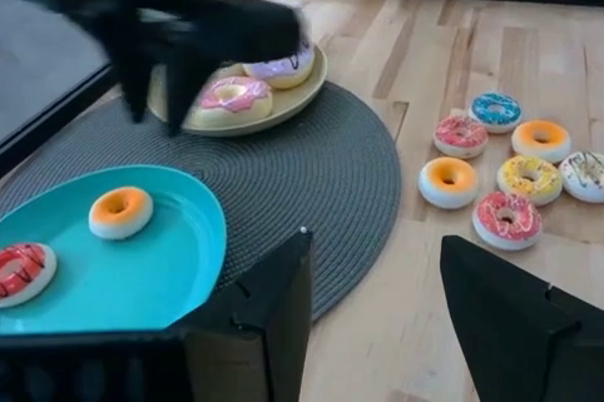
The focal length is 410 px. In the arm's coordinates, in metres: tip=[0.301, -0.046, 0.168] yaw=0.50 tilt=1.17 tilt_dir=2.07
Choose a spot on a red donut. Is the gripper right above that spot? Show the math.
Red donut: at (16, 269)
Spot straight below the gripper: below the picture
Gap right in the picture ≈ -0.244 m
Gap up in the picture ≈ 0.099 m
Picture right, in the arm's axes = (cos(yaw), sin(yaw)) = (cos(0.50), sin(0.50)) = (0.878, 0.479)
Picture up, in the arm's axes = (-sin(yaw), cos(yaw)) = (-0.479, 0.878)
Move = gap right · picture right + gap up · picture up = -0.244 · (0.878, 0.479) + 0.099 · (-0.479, 0.878) = (-0.262, -0.030) m
New position = tip + move = (0.301, -0.046) + (-0.262, -0.030) = (0.039, -0.076) m
Distance to move = √((-0.262)² + (-0.030)²) = 0.264 m
Lined up (within 0.02 m)? 0.264 ≥ 0.02, so no
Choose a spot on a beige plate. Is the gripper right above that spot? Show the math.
Beige plate: at (270, 109)
Spot straight below the gripper: below the picture
Gap right in the picture ≈ -0.085 m
Gap up in the picture ≈ 0.276 m
Picture right, in the arm's axes = (cos(yaw), sin(yaw)) = (cos(0.50), sin(0.50)) = (0.878, 0.479)
Picture up, in the arm's axes = (-sin(yaw), cos(yaw)) = (-0.479, 0.878)
Move = gap right · picture right + gap up · picture up = -0.085 · (0.878, 0.479) + 0.276 · (-0.479, 0.878) = (-0.207, 0.202) m
New position = tip + move = (0.301, -0.046) + (-0.207, 0.202) = (0.094, 0.156) m
Distance to move = √((-0.207)² + 0.202²) = 0.289 m
Lined up (within 0.02 m)? 0.289 ≥ 0.02, so no
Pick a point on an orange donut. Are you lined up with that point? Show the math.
Orange donut: at (120, 212)
Spot straight below the gripper: below the picture
Gap right in the picture ≈ -0.188 m
Gap up in the picture ≈ 0.150 m
Picture right, in the arm's axes = (cos(yaw), sin(yaw)) = (cos(0.50), sin(0.50)) = (0.878, 0.479)
Picture up, in the arm's axes = (-sin(yaw), cos(yaw)) = (-0.479, 0.878)
Move = gap right · picture right + gap up · picture up = -0.188 · (0.878, 0.479) + 0.150 · (-0.479, 0.878) = (-0.237, 0.042) m
New position = tip + move = (0.301, -0.046) + (-0.237, 0.042) = (0.064, -0.004) m
Distance to move = √((-0.237)² + 0.042²) = 0.241 m
Lined up (within 0.02 m)? 0.241 ≥ 0.02, so no
